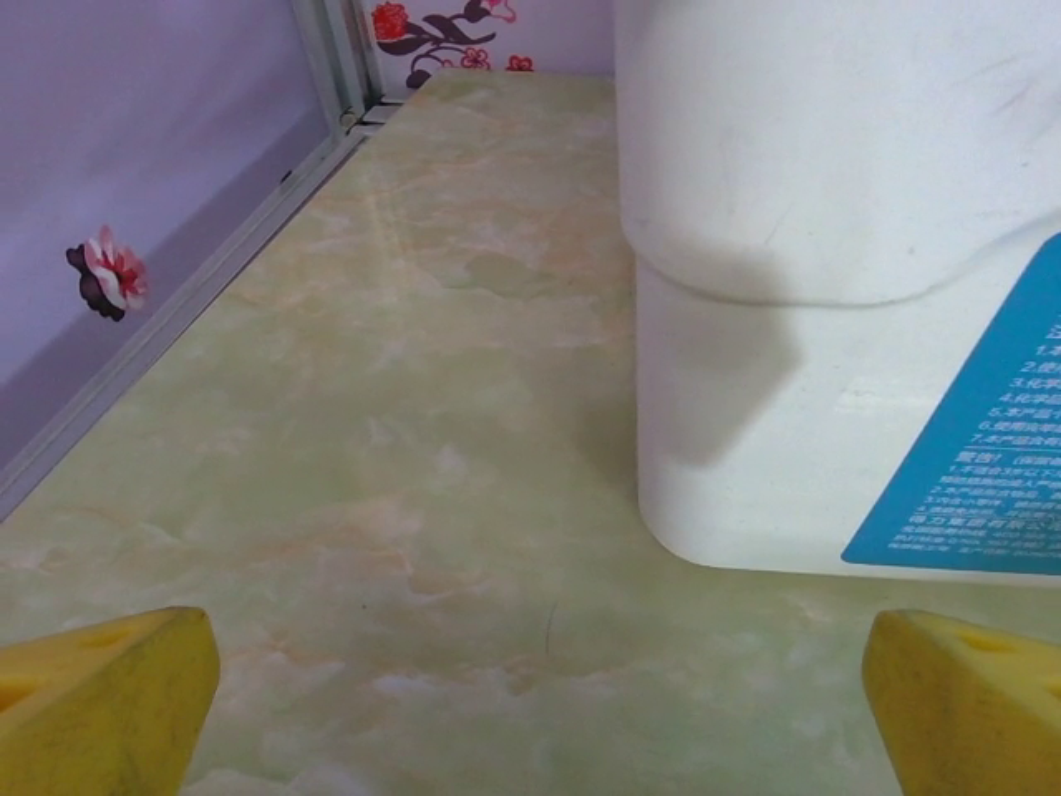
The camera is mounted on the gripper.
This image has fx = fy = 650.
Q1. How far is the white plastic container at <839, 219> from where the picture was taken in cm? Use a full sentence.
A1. The distance from the camera to the white plastic container at <839, 219> is 8.5 centimeters.

